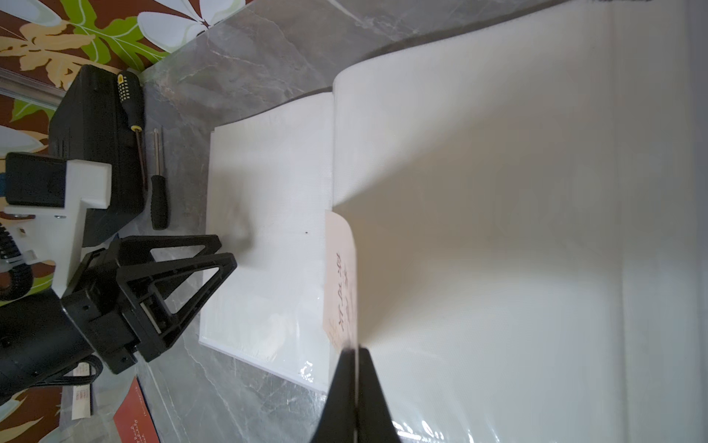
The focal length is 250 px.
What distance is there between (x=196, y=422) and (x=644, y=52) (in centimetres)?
48.6

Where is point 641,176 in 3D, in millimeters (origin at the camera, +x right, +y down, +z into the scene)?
(149, -21, 128)

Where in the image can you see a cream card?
(342, 283)

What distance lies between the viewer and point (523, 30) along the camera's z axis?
6.19 inches

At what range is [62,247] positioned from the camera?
17.1 centimetres

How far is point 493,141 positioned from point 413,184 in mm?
56

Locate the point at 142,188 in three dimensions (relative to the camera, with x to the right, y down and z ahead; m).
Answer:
(-0.335, -0.047, 0.394)

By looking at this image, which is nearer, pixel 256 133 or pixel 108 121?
pixel 256 133

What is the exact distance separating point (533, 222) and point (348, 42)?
20.0 cm

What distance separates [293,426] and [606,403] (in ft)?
0.742

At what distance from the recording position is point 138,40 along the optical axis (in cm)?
40.3

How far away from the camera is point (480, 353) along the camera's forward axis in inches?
6.11

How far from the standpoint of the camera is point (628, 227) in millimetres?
129

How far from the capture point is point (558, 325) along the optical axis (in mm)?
138

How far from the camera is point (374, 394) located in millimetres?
70

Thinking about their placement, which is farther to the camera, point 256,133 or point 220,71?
point 220,71

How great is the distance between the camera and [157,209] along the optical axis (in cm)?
34.5

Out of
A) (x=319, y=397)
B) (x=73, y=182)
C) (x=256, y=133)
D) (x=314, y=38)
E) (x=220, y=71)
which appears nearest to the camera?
(x=73, y=182)
